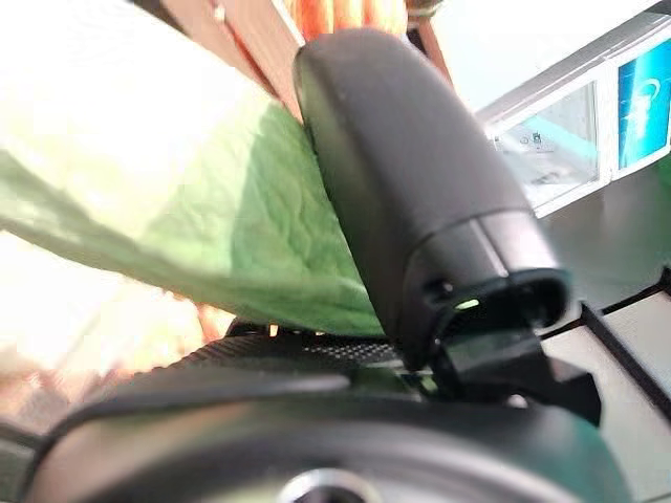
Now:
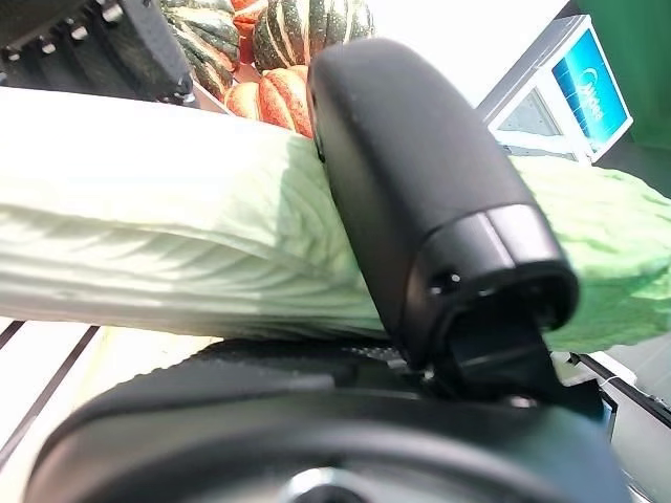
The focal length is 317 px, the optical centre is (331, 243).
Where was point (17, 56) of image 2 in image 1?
out of view
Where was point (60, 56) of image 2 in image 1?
out of view
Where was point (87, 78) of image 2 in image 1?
out of view
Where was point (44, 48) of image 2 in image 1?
out of view
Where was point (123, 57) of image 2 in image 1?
out of view
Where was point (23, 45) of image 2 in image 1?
out of view
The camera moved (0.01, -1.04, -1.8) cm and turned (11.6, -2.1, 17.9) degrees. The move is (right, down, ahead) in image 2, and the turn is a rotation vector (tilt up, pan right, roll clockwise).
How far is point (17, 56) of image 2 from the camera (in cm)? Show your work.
Same point in image 1: out of view, so can't triangulate
Depth by eye ≈ 12.9 cm
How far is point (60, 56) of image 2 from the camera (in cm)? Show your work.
Same point in image 1: out of view, so can't triangulate
Depth by eye ≈ 13.0 cm
